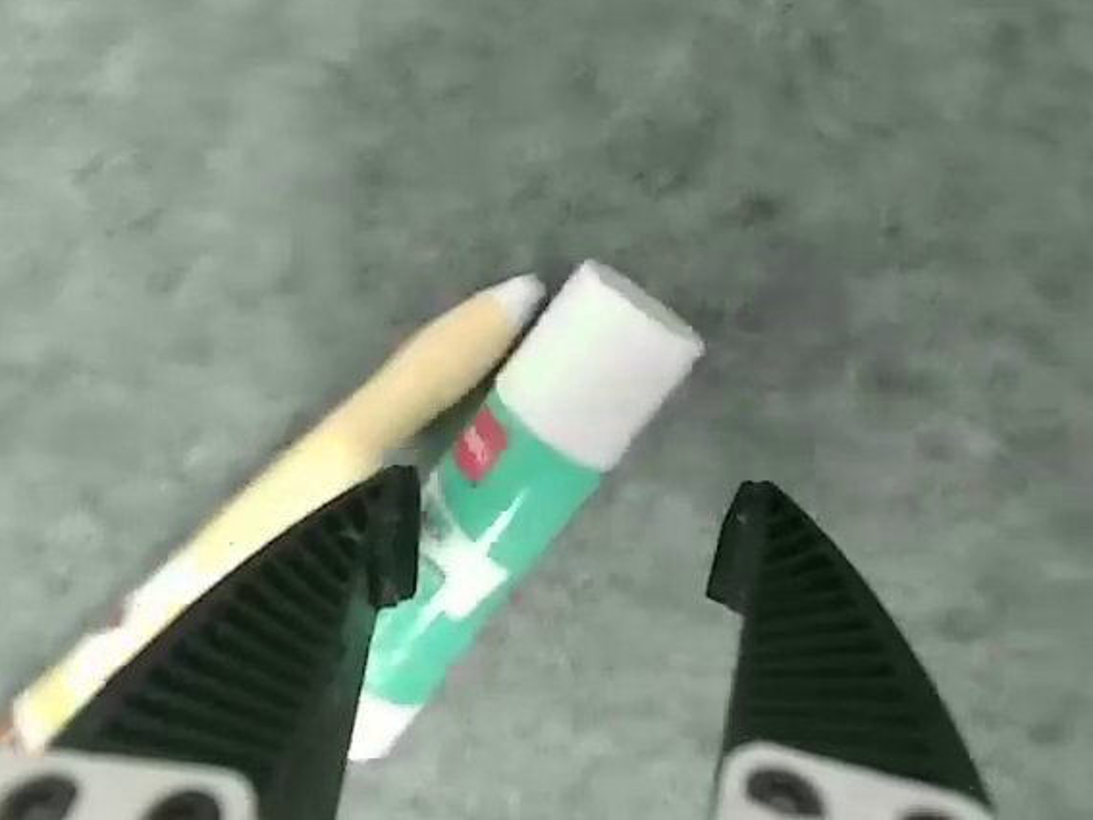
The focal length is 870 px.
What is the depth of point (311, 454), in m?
0.142
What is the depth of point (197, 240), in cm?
14.0
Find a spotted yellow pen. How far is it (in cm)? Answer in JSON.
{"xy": [344, 444], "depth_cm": 14.0}
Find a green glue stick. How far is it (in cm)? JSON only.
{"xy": [525, 444], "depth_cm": 12.3}
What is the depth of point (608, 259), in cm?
12.9
